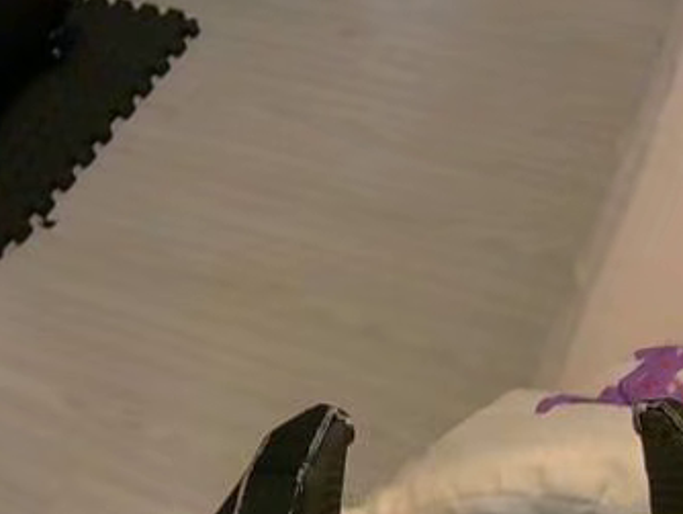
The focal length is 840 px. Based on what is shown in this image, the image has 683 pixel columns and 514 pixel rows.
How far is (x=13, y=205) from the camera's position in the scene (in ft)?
4.291

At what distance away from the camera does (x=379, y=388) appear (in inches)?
39.57

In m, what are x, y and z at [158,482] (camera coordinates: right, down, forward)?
(-0.209, 0.260, 0.976)

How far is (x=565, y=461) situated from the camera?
1.097 feet

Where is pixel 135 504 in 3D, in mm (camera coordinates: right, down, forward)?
(-232, 283, 964)

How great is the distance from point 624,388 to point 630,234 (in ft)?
0.777

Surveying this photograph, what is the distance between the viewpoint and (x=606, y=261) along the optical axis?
0.587m

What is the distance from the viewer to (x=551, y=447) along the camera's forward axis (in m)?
0.344

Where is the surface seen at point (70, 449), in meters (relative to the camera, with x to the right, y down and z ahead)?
(-0.321, 0.232, 1.028)

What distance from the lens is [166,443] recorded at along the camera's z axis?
100.8 centimetres

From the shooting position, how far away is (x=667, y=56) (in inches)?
27.90

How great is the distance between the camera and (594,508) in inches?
12.67

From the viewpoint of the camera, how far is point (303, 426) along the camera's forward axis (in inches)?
3.78
